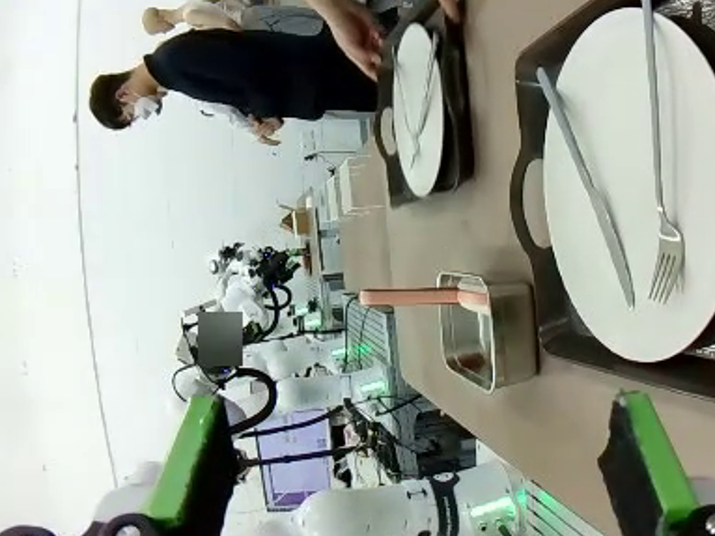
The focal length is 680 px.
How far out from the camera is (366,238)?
2.458 m

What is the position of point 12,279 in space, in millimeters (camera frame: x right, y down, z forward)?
(-2149, 92, 3840)

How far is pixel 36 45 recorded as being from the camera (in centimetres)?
378.3

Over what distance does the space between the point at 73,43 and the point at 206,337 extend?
327.1 centimetres

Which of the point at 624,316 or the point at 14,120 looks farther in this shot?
the point at 14,120

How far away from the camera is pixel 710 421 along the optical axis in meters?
0.421

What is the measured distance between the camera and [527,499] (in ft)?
3.656

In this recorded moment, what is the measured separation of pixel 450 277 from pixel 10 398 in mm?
3921

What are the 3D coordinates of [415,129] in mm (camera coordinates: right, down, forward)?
(87, -211, 1021)

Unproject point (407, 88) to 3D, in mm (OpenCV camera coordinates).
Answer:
(78, -286, 1056)

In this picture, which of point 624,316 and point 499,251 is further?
point 499,251

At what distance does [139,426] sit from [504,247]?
3.783 m

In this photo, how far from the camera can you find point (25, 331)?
3.875m

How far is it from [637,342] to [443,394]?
0.614m

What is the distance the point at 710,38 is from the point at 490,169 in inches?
16.62

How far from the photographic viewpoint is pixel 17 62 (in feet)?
12.350

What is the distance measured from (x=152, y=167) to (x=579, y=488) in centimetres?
376.2

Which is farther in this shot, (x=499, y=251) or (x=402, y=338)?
(x=402, y=338)

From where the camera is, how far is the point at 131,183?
396.9 cm

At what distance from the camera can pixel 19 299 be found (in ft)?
12.658

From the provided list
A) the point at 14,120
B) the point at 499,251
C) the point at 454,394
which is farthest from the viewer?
the point at 14,120

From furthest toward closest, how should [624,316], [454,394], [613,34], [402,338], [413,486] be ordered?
[402,338] > [413,486] > [454,394] > [624,316] > [613,34]

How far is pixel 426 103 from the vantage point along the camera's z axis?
955 mm
